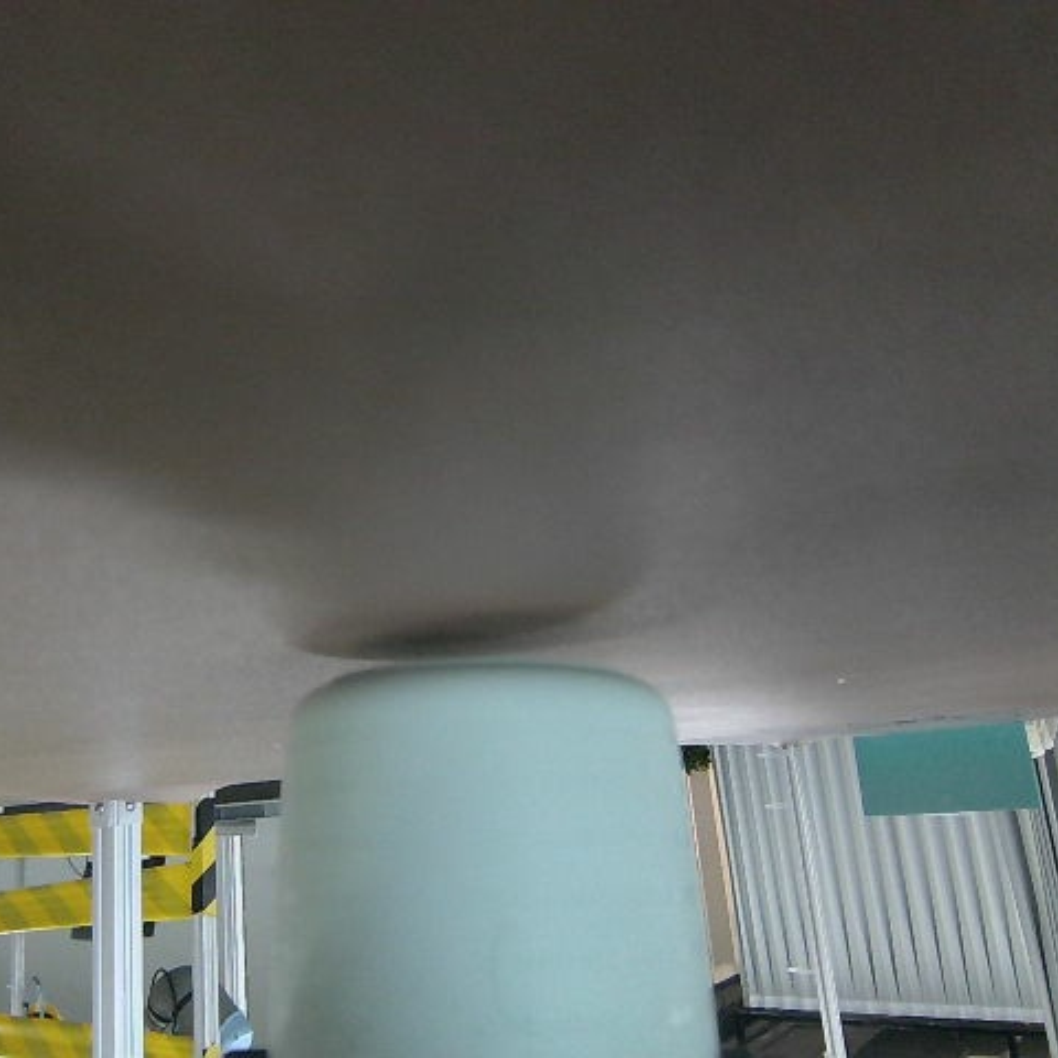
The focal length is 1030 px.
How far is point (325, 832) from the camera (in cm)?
11.6
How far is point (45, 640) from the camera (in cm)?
12.8
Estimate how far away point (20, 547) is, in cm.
8.5
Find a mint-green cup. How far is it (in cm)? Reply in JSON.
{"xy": [481, 860], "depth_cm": 10.8}
